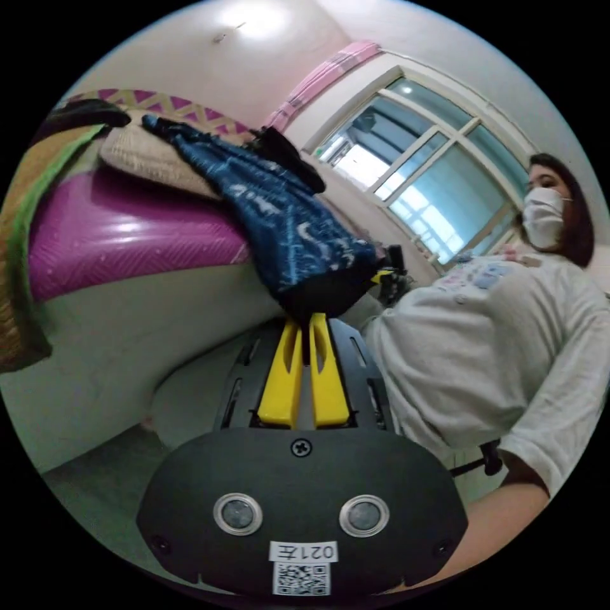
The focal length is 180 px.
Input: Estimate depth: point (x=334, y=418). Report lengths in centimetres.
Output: Around 6.0 cm.
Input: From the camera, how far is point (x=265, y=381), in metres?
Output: The depth is 0.073 m.
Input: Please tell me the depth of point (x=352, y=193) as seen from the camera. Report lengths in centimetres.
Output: It's about 116.1 cm away.
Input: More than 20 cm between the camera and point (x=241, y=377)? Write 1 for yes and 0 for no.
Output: 0
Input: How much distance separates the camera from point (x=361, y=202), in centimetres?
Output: Close to 116.3 cm.
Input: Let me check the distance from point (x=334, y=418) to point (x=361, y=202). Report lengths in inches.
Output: Estimated: 56.9 in.
